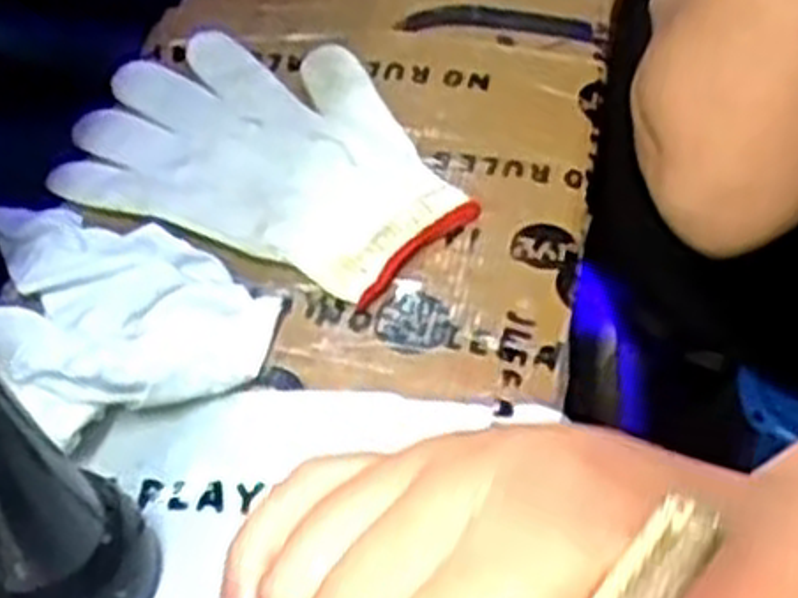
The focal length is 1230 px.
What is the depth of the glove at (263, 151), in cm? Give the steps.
Edges: (112, 80), (476, 217)
Actual size: about 19.1 cm
Size in pixels = sqrt((476 - 112)^2 + (217 - 80)^2) = 389 px
Distance from the camera = focal length * actual size / size in pixels = 1230 * 19.1 / 389 = 60.4 cm
